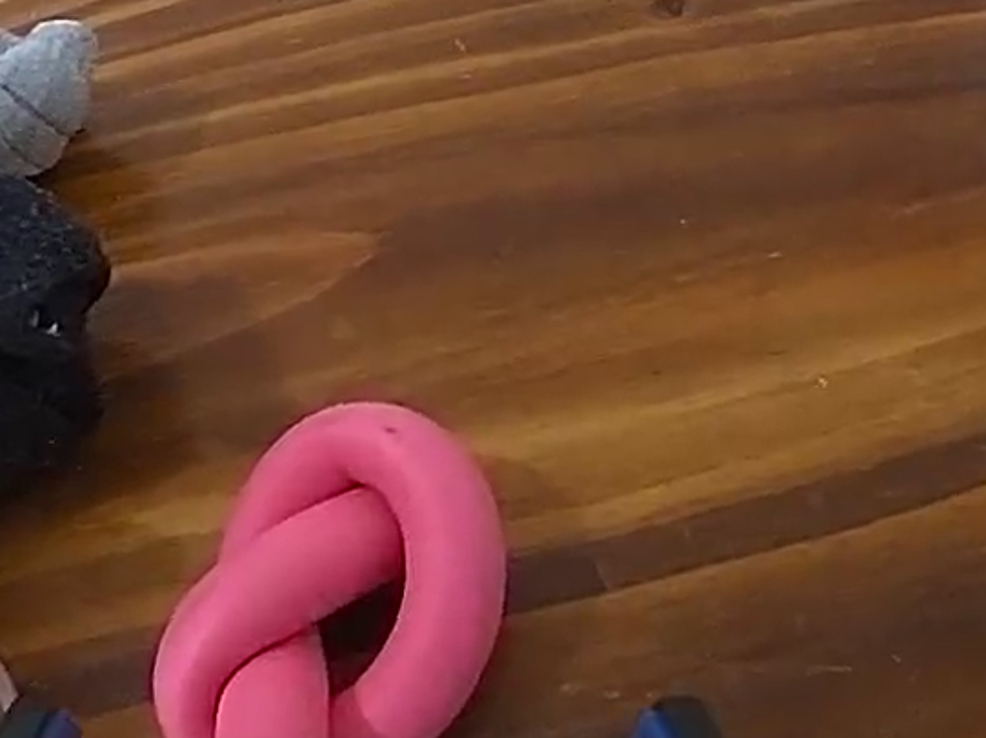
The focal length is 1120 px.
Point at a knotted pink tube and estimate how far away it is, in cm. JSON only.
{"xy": [370, 493], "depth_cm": 16.6}
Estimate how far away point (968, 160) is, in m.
0.204
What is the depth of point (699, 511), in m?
0.179
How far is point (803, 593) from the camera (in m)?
0.169
